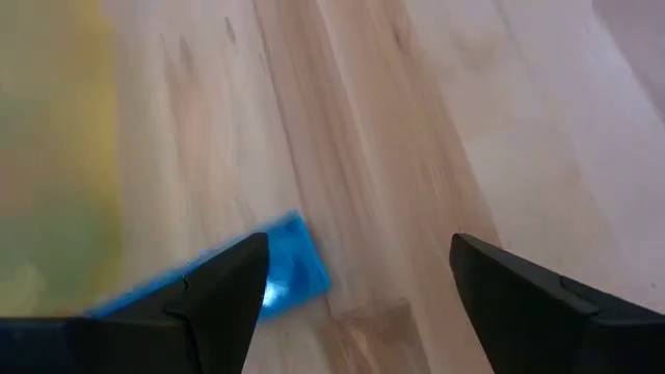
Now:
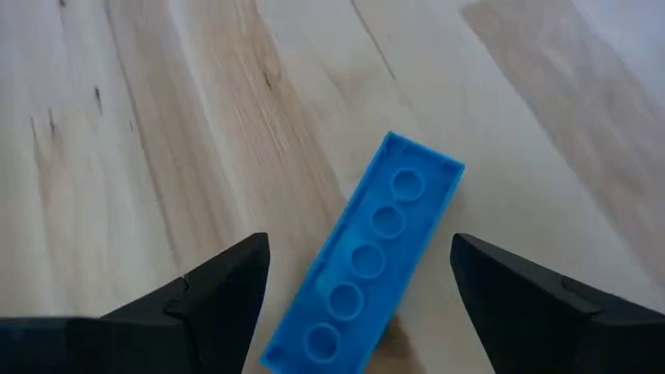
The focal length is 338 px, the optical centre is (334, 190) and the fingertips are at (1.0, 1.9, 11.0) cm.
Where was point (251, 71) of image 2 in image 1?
[383, 30]
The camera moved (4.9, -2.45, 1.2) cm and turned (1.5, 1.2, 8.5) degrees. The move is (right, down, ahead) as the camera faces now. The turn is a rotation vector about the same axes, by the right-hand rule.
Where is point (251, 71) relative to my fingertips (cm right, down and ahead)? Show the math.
Same point in image 1: (383, 30)
Lens distortion: small
Without the rotation = (383, 30) rotated by (-1.5, -1.2, -8.5) degrees = (352, 36)
Shift in x = 352 - 251 = 101 px
Pixels from centre = 352 - 334 = 18 px
Depth = (focal length * move right - pixels from centre * move ahead) / shift = (338 * 4.9 - 18 * 1.2) / 101 = (1656.2 - 21.6) / 101 = 1634.6 / 101 = 16.2 cm
Right of the camera = (x - centre x) * depth / focal length = (251 - 334) * 16.2 / 338 = -4.0 cm
Down from the camera = (y - centre y) * depth / focal length = (71 - 190) * 16.2 / 338 = -5.7 cm
From the fingertips = (right, down, depth) - fingertips = (-4.0, -5.7, 16.2) - (1.0, 1.9, 11.0) = (-5.0, -7.6, 5.2) cm
Between the fingers? no
